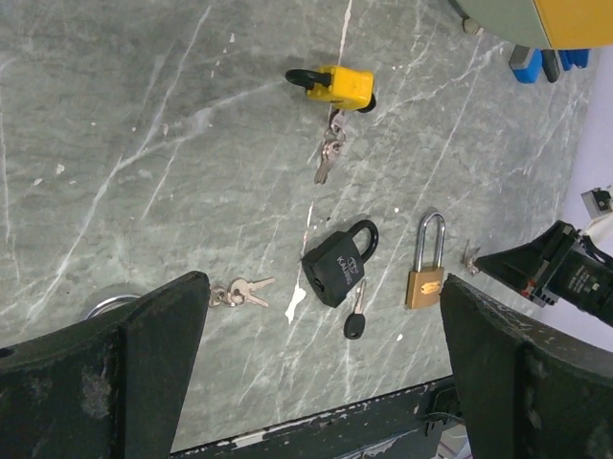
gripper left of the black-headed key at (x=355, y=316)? yes
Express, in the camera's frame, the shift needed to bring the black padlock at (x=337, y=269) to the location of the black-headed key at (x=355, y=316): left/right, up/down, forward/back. right: 0.7 inches, down: 2.2 inches, forward: 2.5 inches
